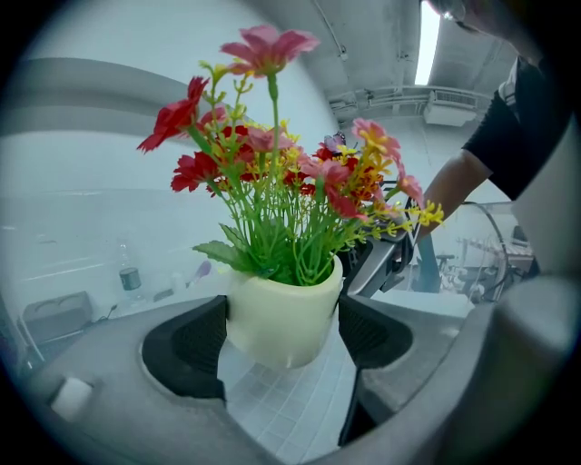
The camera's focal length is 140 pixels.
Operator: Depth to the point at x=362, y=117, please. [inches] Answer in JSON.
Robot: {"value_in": 85.1}
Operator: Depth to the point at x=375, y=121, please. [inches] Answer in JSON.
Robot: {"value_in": 83.1}
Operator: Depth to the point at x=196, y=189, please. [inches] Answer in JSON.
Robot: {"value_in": 19.9}
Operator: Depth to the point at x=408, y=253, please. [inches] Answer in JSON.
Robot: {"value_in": 5.5}
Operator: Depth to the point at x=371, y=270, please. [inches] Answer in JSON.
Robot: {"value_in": 4.4}
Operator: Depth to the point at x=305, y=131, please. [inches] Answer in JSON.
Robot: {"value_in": 41.3}
